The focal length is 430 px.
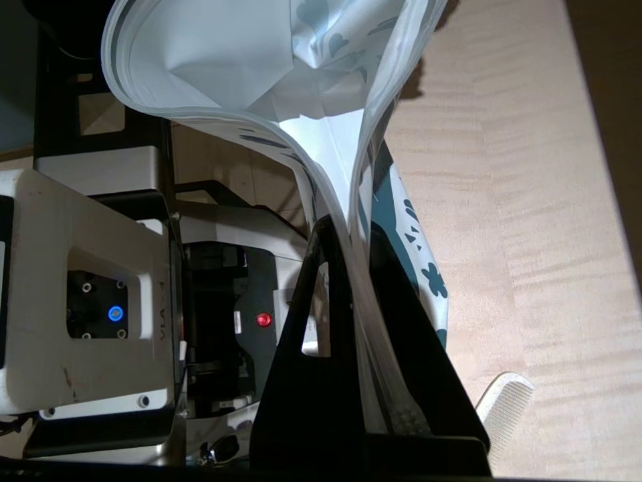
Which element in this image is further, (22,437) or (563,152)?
(22,437)

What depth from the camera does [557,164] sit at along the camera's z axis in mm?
301

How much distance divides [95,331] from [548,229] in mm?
437

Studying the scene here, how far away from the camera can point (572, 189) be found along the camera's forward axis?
29.7cm

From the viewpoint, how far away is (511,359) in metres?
0.276

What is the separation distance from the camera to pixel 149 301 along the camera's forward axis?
411 millimetres

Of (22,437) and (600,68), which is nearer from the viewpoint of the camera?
(600,68)

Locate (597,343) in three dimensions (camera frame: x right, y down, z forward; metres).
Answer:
(0.174, 0.065, 0.275)

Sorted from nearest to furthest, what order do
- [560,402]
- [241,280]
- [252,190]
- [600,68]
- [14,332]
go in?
[14,332], [560,402], [600,68], [241,280], [252,190]

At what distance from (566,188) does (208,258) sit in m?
0.692

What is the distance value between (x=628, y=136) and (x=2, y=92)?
116.0cm

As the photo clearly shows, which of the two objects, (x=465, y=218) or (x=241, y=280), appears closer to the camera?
(x=465, y=218)

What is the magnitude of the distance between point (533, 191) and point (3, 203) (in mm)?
323

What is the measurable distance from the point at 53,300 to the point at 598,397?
337 mm

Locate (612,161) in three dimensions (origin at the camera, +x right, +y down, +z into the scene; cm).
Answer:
(19.9, -5.4, 29.9)

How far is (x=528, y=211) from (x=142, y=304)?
13.41 inches

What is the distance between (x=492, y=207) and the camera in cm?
29.8

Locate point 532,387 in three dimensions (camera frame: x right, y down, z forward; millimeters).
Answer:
(131, 91, 271)

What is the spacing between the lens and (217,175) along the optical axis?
112.7 centimetres

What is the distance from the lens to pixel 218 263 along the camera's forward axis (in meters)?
0.866

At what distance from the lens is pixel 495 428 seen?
0.267m

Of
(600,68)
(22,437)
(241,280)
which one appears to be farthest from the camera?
(241,280)

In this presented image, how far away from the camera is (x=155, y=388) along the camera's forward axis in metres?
0.401
